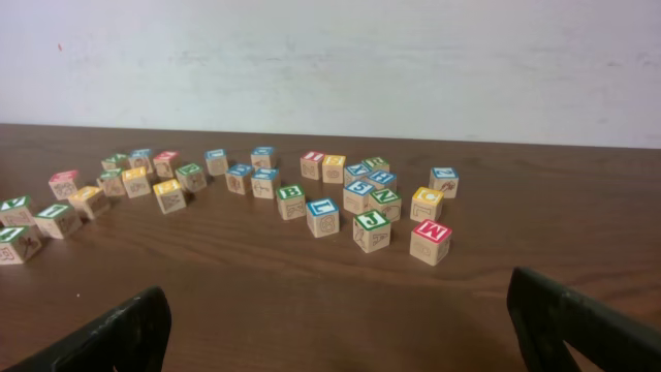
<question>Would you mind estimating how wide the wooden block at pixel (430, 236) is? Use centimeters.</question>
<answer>4.0 cm</answer>
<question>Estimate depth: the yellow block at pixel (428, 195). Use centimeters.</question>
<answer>39.3 cm</answer>
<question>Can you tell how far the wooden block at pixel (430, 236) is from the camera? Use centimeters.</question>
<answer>33.2 cm</answer>
